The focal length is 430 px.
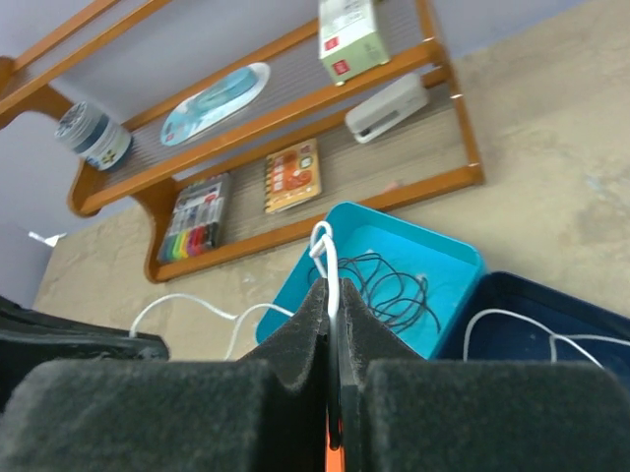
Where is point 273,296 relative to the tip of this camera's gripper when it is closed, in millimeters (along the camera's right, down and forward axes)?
(-58, 59, 393)

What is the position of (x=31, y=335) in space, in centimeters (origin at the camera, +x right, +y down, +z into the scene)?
(-14.1, 5.0, 21.8)

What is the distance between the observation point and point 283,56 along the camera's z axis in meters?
0.499

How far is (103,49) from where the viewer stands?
558 millimetres

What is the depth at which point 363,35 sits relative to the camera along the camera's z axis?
0.369m

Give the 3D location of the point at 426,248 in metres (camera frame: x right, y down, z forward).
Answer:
(0.121, 0.013, 0.456)

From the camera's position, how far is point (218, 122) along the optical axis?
502mm

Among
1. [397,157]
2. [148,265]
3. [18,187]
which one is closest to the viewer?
[397,157]

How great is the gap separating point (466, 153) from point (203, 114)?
31.3 centimetres

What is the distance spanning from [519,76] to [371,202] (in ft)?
0.772

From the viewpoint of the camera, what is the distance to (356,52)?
1.247 feet

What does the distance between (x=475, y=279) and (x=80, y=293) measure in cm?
70.5

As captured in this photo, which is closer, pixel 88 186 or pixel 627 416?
pixel 627 416

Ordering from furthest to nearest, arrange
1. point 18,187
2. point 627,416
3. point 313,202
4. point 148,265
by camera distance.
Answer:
point 18,187, point 148,265, point 313,202, point 627,416

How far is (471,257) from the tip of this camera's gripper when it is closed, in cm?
28.7

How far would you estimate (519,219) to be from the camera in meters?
0.419

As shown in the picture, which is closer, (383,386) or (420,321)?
(383,386)

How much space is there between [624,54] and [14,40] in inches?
28.55

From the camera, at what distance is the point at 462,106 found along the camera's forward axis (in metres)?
0.467

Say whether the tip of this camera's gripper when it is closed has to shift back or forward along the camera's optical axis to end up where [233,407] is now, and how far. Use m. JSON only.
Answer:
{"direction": "back", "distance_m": 0.117}

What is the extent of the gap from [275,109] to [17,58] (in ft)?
1.143

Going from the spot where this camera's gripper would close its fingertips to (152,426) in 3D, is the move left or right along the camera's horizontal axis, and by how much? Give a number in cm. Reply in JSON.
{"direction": "left", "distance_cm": 1.8}

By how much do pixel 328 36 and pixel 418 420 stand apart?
0.417 m

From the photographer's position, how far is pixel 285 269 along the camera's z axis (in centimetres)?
55.1

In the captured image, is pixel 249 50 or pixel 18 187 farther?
pixel 18 187

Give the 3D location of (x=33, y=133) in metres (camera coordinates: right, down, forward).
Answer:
(-0.441, -0.162, 0.693)

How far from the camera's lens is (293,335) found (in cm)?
9.3
